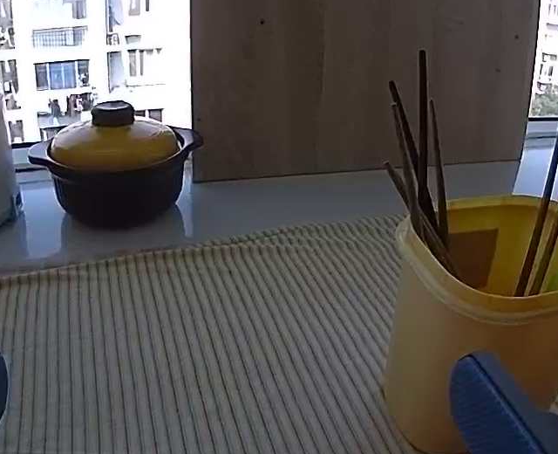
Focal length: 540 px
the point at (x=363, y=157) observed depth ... 0.736 meters
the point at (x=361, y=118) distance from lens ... 0.710 meters
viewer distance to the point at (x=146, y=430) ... 0.329 meters
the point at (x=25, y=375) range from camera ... 0.355 meters
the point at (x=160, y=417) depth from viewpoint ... 0.342 meters
